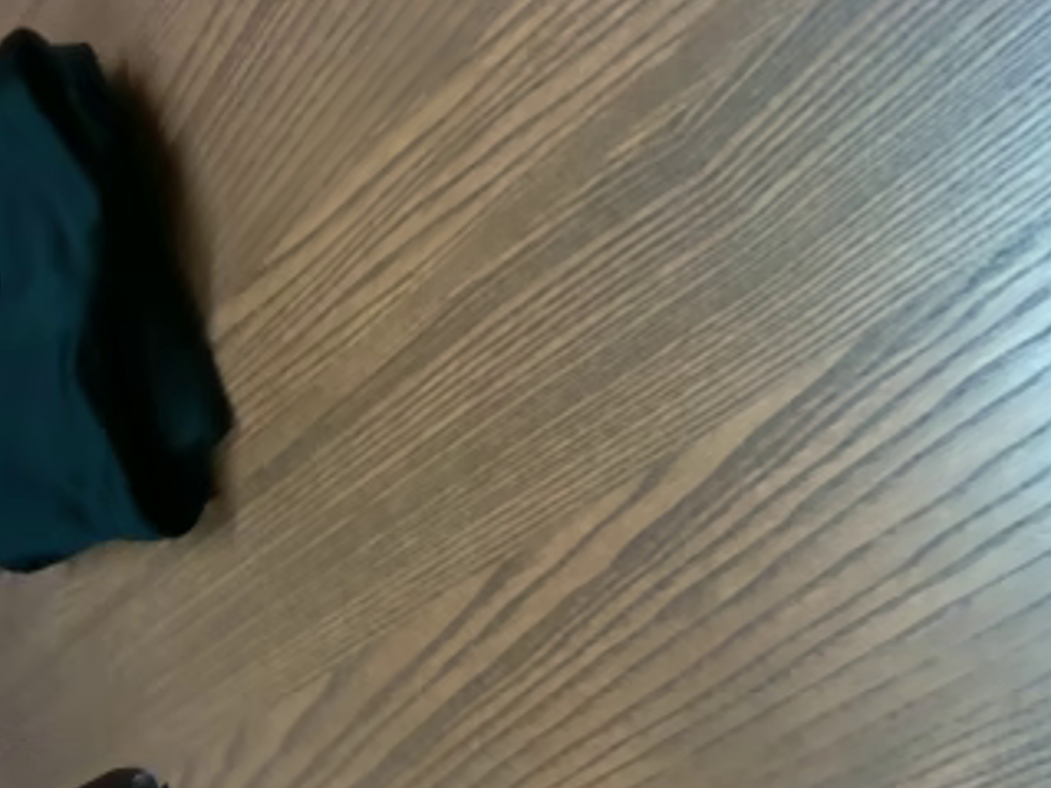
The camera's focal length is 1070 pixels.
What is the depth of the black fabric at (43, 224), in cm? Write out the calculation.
Physical size ~ 21.8 cm
Edges: (1, 45), (118, 536)
Apparent size = sqrt((118 - 1)**2 + (536 - 45)**2) = 505 px
Distance = focal length * physical size / apparent size = 1070 * 21.8 / 505 = 46.2 cm
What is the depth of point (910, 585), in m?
0.302
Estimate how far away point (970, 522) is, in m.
0.291
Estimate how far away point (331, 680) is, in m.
0.439
